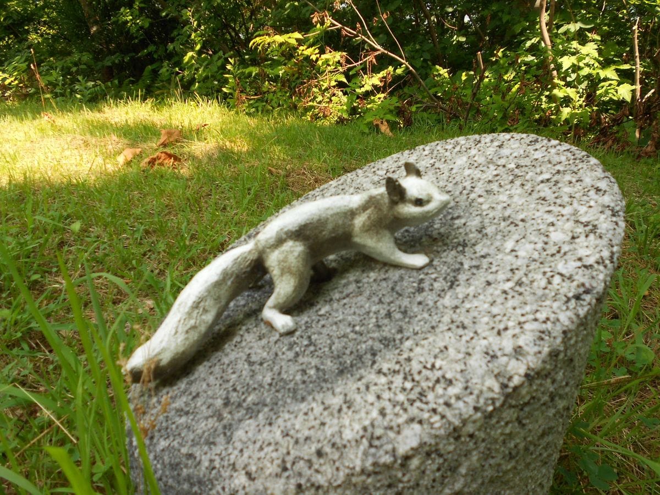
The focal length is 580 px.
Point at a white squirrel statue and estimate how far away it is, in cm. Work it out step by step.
Position in the image: (291, 262)
Endpoints: (125, 367), (434, 185)
Apparent size = √((434 - 125)² + (367 - 185)²) = 359 px
Physical size ≈ 29.0 cm
Depth = focal length × physical size / apparent size = 580 × 29.0 / 359 = 46.9 cm
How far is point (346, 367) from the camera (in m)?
0.42
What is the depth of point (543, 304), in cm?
40.3
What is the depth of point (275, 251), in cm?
46.8
